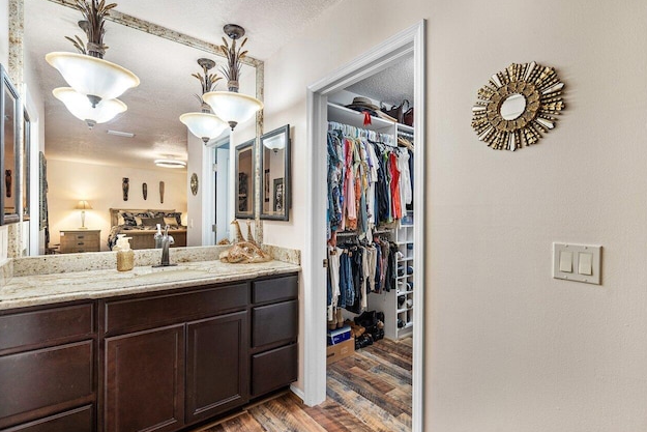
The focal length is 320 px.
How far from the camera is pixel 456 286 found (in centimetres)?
132

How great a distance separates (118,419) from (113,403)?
89 millimetres

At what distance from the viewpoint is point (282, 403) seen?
2186mm

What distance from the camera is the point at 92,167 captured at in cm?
195

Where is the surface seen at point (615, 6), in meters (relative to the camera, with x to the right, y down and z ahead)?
(0.85, -0.61, 0.93)

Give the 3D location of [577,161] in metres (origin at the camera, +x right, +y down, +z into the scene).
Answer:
(0.79, -0.17, 1.00)

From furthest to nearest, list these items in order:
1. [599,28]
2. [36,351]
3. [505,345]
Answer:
[36,351], [505,345], [599,28]

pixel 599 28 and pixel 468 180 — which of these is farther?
pixel 468 180

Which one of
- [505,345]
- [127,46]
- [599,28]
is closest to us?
[599,28]

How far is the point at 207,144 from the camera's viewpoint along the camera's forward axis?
2.46 metres

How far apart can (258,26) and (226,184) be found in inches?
46.0

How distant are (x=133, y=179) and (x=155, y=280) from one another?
2.45 ft

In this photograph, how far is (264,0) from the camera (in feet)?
6.10

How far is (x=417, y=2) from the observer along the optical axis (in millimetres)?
1476

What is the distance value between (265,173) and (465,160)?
64.0 inches

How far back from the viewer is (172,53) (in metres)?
2.23

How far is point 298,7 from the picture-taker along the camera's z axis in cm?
196

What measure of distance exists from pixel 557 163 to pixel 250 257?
1885 millimetres

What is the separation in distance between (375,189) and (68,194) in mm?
2267

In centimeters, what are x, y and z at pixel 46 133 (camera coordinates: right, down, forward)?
(-163, -49, 186)

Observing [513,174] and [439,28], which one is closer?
[513,174]

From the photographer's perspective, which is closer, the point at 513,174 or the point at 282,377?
the point at 513,174

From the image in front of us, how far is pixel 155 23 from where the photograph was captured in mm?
2095
